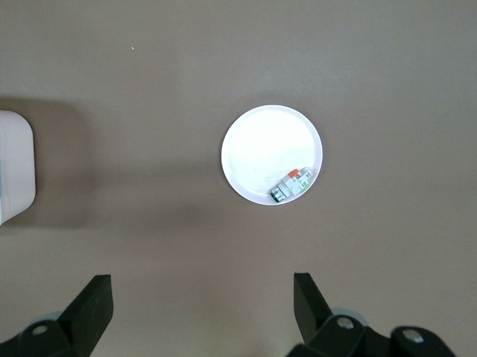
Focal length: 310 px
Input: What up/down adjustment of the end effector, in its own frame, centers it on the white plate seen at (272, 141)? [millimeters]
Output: up by 59 millimeters
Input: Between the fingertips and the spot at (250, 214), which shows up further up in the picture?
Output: the spot at (250, 214)
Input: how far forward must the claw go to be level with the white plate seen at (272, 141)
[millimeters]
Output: 419 millimeters
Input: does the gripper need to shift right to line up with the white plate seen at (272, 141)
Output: yes
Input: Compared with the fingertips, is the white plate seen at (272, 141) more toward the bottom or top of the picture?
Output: top
